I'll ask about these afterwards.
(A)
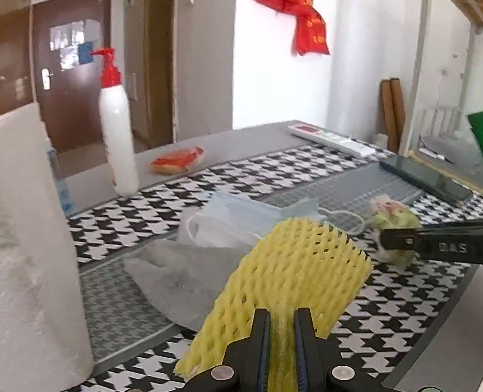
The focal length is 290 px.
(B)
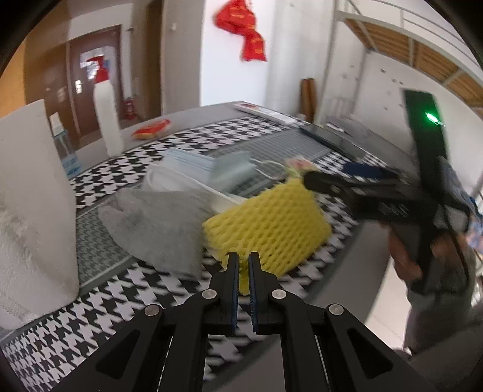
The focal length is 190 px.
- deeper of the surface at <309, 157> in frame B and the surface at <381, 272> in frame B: The surface at <309, 157> in frame B.
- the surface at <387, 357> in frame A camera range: 15.6 centimetres.
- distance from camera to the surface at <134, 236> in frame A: 29.5 centimetres.
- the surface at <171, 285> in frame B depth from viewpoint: 13.7 centimetres.
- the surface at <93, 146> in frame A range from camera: 324.6 centimetres.
